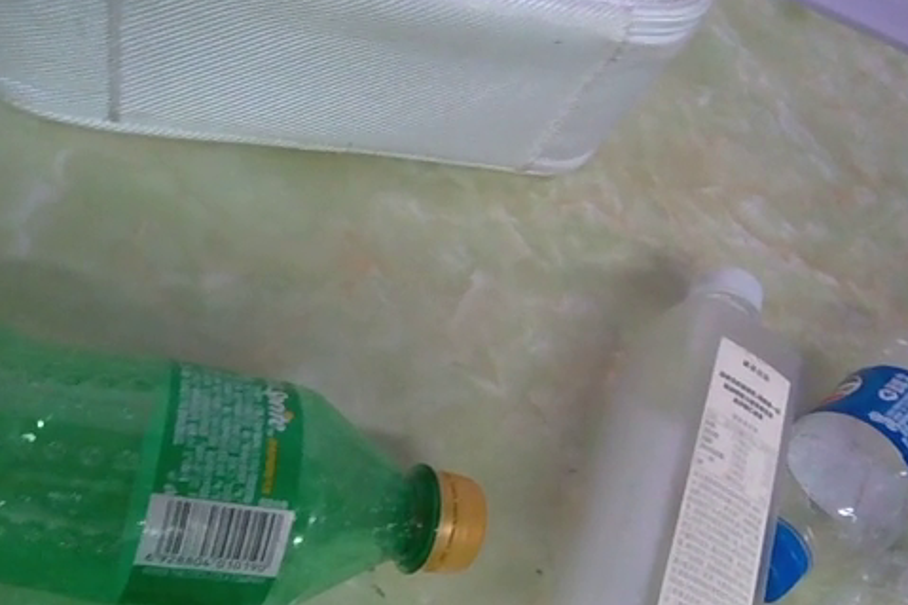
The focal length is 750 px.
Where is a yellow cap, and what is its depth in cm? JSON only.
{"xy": [461, 497], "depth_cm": 21.9}
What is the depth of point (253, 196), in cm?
26.0
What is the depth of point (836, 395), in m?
0.31
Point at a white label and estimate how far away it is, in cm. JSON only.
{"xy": [709, 579], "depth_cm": 22.2}
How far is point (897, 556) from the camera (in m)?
0.35
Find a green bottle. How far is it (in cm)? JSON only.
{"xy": [88, 475], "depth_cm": 15.5}
